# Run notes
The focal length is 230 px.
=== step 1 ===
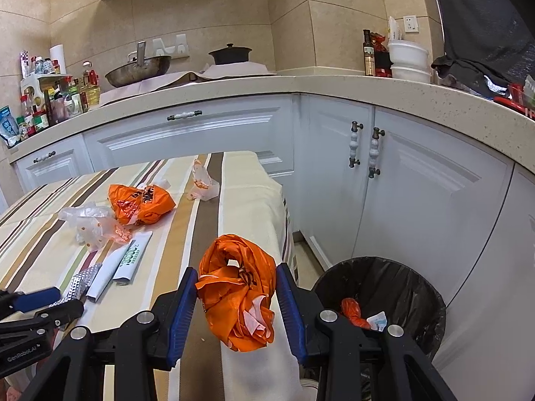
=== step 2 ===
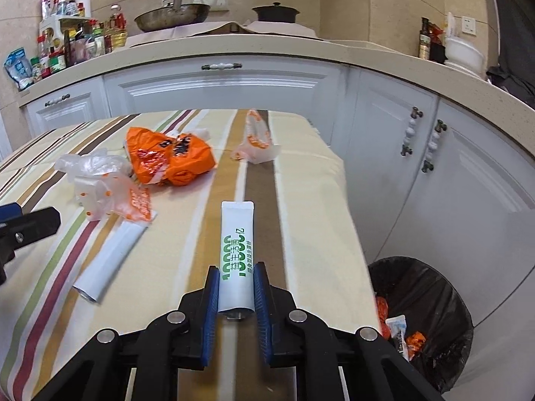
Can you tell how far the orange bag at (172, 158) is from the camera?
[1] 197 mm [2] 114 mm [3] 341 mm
[1]
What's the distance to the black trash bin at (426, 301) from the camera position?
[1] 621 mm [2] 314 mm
[2]
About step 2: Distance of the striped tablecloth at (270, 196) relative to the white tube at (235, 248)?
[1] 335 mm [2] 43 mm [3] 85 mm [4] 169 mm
[3]
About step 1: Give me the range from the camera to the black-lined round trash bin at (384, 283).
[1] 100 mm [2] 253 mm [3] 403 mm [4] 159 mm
[3]
